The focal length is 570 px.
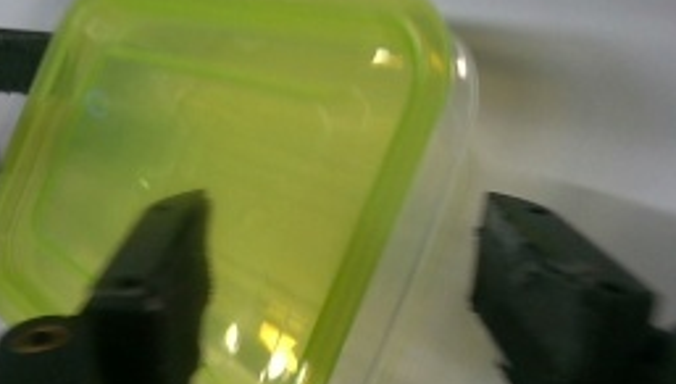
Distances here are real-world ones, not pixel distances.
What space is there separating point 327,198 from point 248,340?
0.049 m

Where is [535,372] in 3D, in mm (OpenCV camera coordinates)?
(27, 25, 82)

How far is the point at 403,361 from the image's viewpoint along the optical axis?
14.3 centimetres

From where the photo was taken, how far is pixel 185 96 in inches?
7.99

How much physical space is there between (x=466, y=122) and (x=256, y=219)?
2.82 inches

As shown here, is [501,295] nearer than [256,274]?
Yes

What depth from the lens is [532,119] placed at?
14.3cm

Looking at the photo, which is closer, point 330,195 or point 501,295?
point 501,295

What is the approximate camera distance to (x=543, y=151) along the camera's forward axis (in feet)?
0.458

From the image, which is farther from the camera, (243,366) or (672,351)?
(243,366)

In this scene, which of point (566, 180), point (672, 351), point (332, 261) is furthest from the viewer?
point (332, 261)

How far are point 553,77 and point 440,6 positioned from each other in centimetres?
4.1

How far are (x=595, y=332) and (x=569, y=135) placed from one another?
0.076 m

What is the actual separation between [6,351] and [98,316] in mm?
11

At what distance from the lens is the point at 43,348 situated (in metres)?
0.064

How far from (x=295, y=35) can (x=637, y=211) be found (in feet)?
0.341

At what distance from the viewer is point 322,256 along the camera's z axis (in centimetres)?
16.4

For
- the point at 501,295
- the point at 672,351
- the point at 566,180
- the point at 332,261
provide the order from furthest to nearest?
the point at 332,261 → the point at 566,180 → the point at 501,295 → the point at 672,351

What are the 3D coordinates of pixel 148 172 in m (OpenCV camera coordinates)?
(-0.070, -0.007, 0.207)

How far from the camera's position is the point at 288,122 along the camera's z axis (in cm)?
17.9

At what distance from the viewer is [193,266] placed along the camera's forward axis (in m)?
0.089

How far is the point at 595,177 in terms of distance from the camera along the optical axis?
0.132m

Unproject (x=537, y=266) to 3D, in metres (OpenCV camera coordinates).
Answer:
(0.027, 0.010, 0.080)
